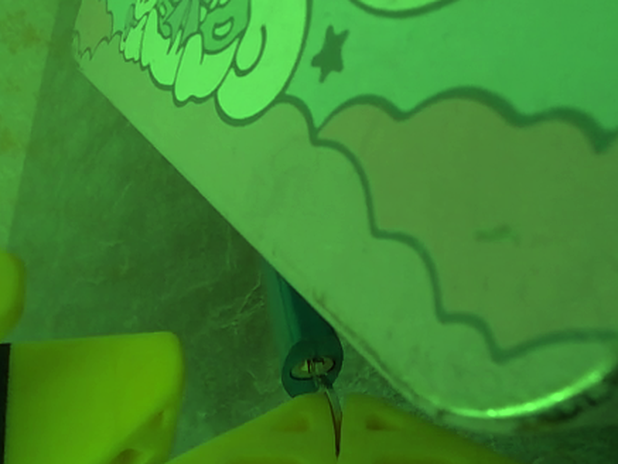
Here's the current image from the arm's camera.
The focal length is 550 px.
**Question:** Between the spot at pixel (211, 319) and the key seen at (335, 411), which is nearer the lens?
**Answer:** the key seen at (335, 411)

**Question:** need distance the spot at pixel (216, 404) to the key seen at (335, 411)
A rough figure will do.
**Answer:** ~13 cm

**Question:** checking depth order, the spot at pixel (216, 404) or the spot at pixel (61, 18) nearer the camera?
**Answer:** the spot at pixel (216, 404)

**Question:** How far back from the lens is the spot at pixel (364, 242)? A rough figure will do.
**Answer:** ~5 cm

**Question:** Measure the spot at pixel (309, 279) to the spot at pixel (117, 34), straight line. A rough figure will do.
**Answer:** ~9 cm

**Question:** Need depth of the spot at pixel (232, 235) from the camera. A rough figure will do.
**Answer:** ~22 cm

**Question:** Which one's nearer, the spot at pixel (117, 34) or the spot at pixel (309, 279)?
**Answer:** the spot at pixel (309, 279)

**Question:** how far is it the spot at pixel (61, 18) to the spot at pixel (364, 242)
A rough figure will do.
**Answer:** ~72 cm

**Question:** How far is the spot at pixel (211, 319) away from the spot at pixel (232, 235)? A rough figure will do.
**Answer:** ~3 cm

